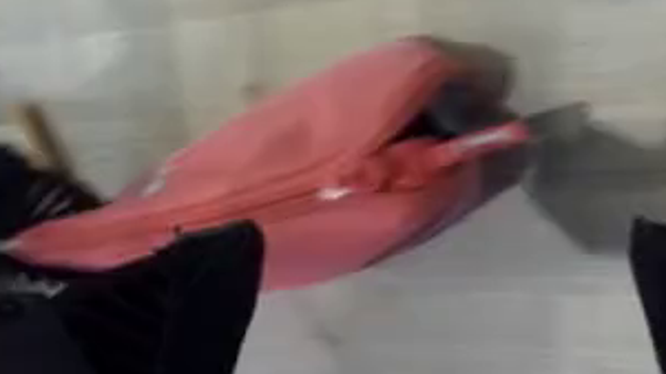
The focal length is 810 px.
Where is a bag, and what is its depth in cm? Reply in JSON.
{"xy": [335, 167], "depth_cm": 29.4}
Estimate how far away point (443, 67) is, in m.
0.31
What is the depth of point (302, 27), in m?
0.39
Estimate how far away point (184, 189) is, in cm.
33.0
